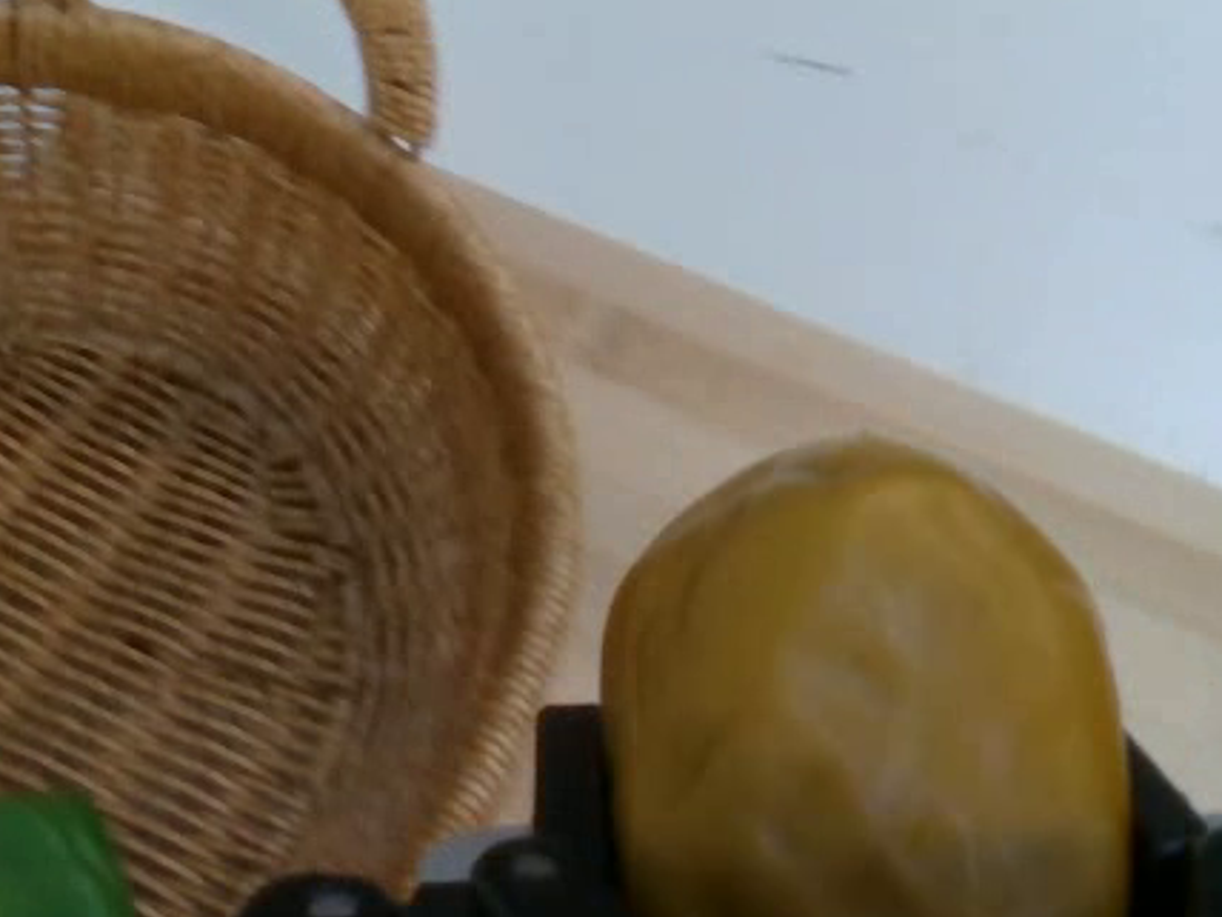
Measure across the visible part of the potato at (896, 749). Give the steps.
Real size ~ 4.5 cm
Endpoints: (608, 762), (1122, 739)
Size in the image = sqrt((1122 - 608)**2 + (762 - 739)**2) = 515 px
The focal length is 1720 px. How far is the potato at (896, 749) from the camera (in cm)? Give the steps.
Distance from the camera = focal length * real size / size in the image = 1720 * 4.5 / 515 = 15.0 cm
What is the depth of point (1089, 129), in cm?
51.4
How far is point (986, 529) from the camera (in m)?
0.158
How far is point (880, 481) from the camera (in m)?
0.159
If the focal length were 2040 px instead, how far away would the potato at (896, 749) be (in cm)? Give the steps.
Distance from the camera = focal length * real size / size in the image = 2040 * 4.5 / 515 = 17.8 cm
